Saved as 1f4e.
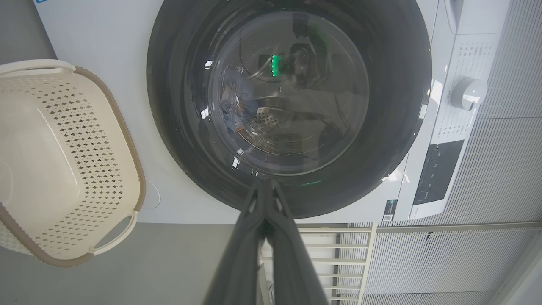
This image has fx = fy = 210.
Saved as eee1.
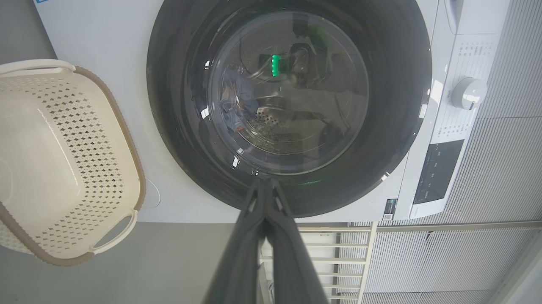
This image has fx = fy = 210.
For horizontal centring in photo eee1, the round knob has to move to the left.
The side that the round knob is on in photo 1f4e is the right.
